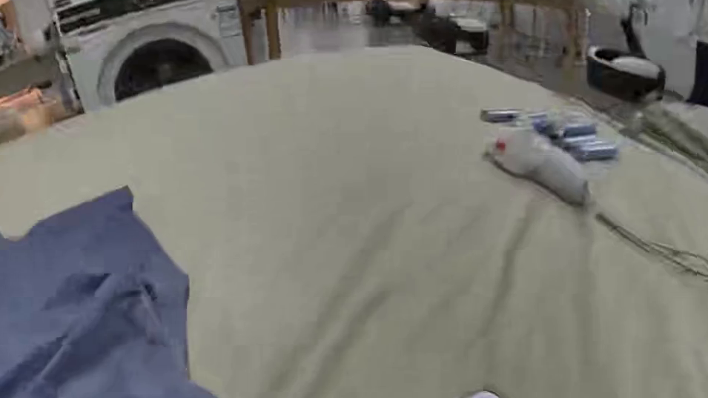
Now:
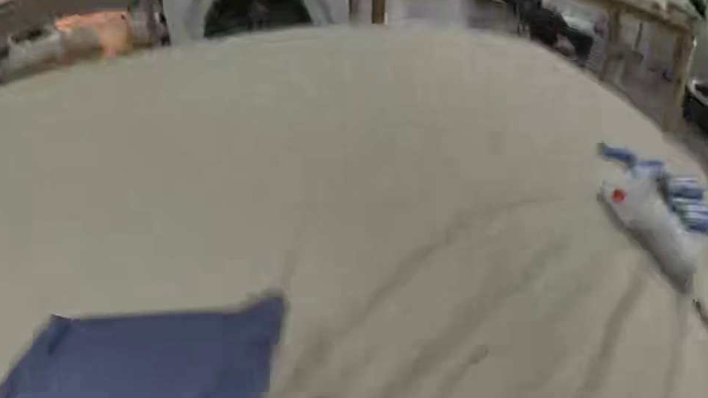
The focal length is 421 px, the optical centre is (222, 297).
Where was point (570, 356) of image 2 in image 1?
[473, 286]
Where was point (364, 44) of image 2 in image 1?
[257, 79]
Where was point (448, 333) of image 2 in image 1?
[347, 292]
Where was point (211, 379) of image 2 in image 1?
[131, 372]
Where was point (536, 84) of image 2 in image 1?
[421, 79]
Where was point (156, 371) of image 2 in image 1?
[82, 376]
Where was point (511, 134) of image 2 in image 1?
[396, 123]
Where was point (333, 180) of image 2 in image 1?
[230, 194]
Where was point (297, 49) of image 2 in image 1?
[196, 95]
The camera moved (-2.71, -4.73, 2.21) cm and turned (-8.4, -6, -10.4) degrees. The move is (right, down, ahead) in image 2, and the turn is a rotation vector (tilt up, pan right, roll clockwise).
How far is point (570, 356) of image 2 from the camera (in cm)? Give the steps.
Same point in image 1: (473, 286)
Lens distortion: too large to triangulate
Estimated depth ~ 20.8 cm
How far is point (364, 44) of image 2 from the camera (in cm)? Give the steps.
Same point in image 1: (257, 79)
Lens distortion: too large to triangulate
Estimated depth ~ 65.7 cm
